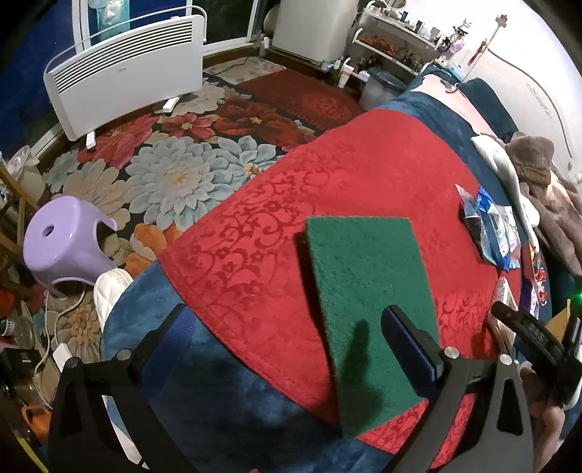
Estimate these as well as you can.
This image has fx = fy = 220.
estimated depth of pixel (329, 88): 1.246 metres
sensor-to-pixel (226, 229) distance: 0.160 metres
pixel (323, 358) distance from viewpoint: 0.121 metres
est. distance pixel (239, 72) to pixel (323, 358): 1.604 metres
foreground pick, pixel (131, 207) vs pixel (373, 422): Pixel (373, 422)
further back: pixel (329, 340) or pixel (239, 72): Pixel (239, 72)
